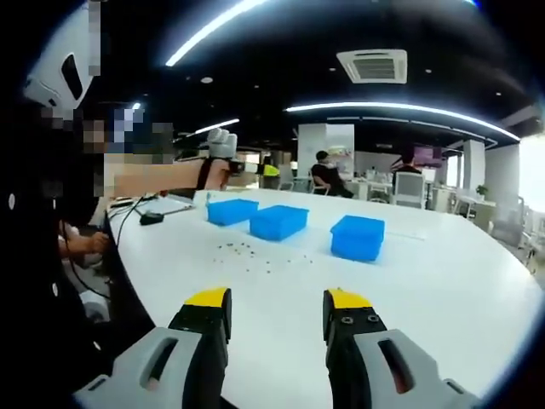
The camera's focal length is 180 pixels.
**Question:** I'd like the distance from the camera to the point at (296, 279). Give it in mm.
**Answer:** 285 mm

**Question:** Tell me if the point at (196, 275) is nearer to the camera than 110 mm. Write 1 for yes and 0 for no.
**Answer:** 0

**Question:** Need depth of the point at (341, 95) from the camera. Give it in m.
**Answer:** 2.978 m

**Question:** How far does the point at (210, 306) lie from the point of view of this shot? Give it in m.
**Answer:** 0.082 m

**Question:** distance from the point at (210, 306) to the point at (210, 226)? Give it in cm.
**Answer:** 49.1 cm

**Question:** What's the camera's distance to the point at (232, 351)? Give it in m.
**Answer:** 0.140 m

